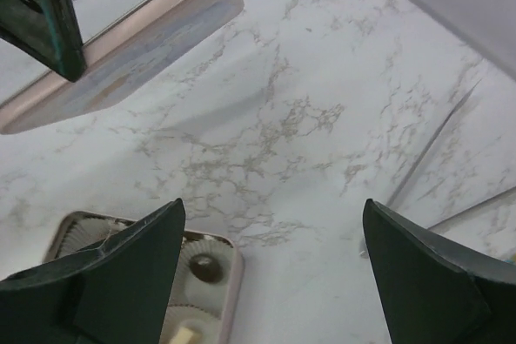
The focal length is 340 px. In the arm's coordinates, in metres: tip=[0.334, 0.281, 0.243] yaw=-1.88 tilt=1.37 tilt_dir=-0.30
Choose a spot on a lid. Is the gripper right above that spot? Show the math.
Lid: at (186, 11)
Going straight down, the gripper lands at: (278, 293)
Offset right in the image ≈ -0.052 m
Offset up in the image ≈ 0.128 m
Image right, in the arm's axes = (cos(yaw), sin(yaw)) = (cos(-1.88), sin(-1.88)) = (-0.304, -0.953)
Image up, in the arm's axes = (-sin(yaw), cos(yaw)) = (0.953, -0.304)
Move = offset right × image right + offset up × image up = -0.052 × (-0.304, -0.953) + 0.128 × (0.953, -0.304) = (0.138, 0.011) m
New position = tip + move = (0.334, 0.281) + (0.138, 0.011) = (0.472, 0.292) m
Distance to move = √(0.138² + 0.011²) = 0.138 m
Lined up (within 0.02 m)? 0.138 ≥ 0.02, so no
